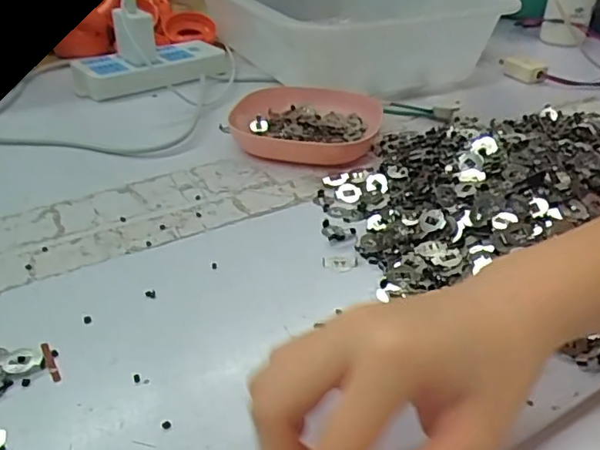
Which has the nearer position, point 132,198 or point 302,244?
point 302,244

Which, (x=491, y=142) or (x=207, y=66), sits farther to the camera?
(x=207, y=66)

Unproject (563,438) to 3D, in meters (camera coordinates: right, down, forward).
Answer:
(0.121, 0.098, 0.257)

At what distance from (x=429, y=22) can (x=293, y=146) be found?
0.717ft

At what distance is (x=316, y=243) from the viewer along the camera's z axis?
1.256ft

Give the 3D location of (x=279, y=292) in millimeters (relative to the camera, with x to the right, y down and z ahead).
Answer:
(-12, 40, 337)

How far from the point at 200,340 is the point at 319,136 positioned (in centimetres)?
27.8

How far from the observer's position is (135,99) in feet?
2.003

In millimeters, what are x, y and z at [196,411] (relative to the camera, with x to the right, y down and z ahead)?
(-49, 88, 264)

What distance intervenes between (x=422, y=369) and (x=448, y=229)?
0.641 feet

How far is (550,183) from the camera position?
38.6 cm

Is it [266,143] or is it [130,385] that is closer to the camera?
[130,385]

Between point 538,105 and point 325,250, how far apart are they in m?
0.405

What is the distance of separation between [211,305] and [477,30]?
458 millimetres

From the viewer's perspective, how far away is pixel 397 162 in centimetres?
45.8

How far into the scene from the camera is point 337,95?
0.567 meters

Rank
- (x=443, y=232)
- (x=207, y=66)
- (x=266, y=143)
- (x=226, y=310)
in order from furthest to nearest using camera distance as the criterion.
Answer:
(x=207, y=66) → (x=266, y=143) → (x=443, y=232) → (x=226, y=310)

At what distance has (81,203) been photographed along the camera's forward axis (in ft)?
1.392

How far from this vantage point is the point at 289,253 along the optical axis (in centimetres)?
37.4

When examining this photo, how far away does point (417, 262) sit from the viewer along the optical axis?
1.167 feet

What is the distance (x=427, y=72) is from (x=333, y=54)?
5.10 inches

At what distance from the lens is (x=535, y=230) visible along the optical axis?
1.148 feet

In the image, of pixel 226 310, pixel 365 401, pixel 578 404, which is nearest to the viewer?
pixel 365 401
